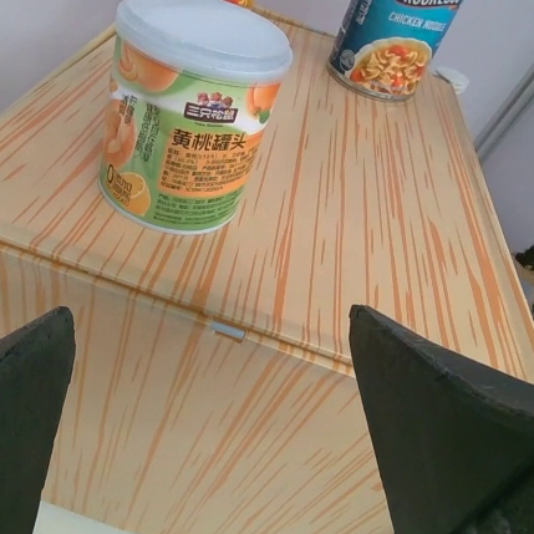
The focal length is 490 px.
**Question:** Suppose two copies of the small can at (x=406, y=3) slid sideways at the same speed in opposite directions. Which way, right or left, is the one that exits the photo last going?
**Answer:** left

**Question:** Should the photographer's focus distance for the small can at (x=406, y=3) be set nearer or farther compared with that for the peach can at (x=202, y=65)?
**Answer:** farther

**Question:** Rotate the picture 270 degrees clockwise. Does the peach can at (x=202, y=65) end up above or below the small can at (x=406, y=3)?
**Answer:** below

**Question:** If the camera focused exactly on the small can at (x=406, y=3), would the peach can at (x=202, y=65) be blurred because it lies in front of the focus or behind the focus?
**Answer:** in front of the focus

